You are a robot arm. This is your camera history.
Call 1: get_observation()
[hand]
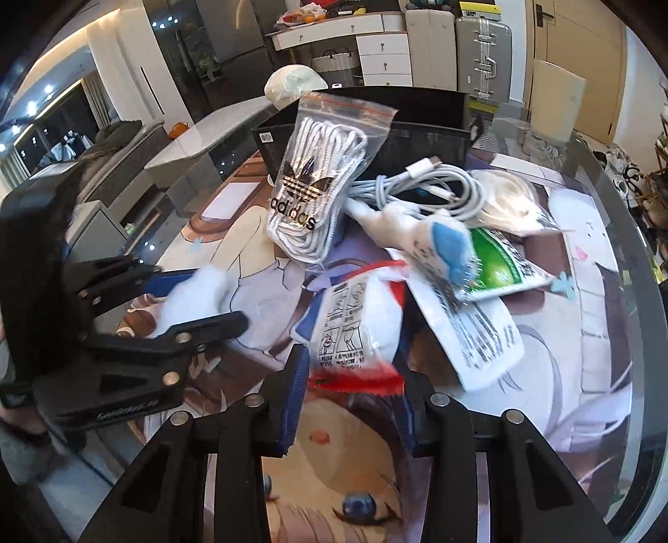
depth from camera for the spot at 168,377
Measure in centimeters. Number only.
8.9

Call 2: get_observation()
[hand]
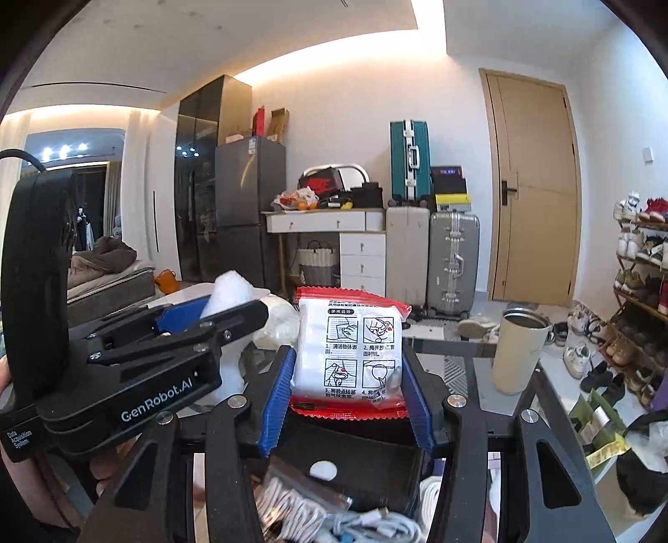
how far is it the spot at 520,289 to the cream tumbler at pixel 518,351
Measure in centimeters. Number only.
202.5

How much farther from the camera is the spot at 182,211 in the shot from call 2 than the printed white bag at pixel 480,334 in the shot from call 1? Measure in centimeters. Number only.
220.7

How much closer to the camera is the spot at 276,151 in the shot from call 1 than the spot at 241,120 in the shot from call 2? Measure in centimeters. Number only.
189.0

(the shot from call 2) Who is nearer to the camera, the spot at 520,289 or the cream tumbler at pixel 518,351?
cream tumbler at pixel 518,351

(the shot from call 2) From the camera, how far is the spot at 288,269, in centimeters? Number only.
225.9

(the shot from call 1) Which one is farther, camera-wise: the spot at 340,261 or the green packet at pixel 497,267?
spot at 340,261

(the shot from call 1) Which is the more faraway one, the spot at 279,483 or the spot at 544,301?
spot at 544,301

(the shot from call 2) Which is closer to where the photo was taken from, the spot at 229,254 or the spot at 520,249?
spot at 520,249

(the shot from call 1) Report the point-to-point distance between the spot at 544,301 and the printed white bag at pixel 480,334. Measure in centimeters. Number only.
7.0

